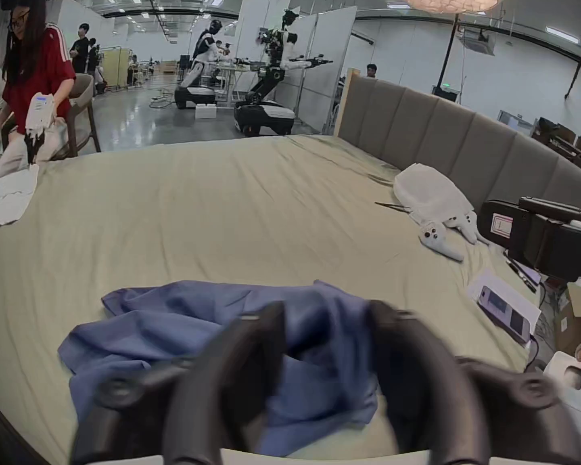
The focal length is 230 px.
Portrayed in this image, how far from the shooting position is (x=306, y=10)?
472.0 cm

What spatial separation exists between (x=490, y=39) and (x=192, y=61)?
639.3cm

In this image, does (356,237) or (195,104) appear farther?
(195,104)

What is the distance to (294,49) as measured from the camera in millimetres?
2848

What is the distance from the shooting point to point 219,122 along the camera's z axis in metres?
2.70

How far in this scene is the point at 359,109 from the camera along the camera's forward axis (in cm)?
93.6

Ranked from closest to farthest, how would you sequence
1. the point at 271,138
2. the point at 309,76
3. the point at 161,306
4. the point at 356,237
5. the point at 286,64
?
the point at 161,306
the point at 356,237
the point at 271,138
the point at 286,64
the point at 309,76

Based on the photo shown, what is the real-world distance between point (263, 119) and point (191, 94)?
172.1 centimetres

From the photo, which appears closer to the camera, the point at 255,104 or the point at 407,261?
the point at 407,261

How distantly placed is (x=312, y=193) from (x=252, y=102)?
221.8 centimetres

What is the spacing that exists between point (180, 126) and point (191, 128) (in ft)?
0.66

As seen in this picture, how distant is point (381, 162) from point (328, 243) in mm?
585

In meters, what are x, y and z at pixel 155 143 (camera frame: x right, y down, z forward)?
(-1.469, -0.877, 2.053)

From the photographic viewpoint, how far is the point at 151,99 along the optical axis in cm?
360.8

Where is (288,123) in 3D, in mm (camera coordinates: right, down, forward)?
(-53, -1236, 2422)

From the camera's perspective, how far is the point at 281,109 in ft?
7.73

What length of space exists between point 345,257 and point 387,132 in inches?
27.68

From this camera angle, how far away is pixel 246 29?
151.50 inches

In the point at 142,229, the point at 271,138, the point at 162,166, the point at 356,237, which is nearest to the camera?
the point at 142,229

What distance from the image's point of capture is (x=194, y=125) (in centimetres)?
253.4

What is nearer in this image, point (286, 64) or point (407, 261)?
point (407, 261)

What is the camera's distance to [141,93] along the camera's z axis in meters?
4.09

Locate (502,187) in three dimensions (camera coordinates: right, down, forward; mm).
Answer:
(671, -123, 503)
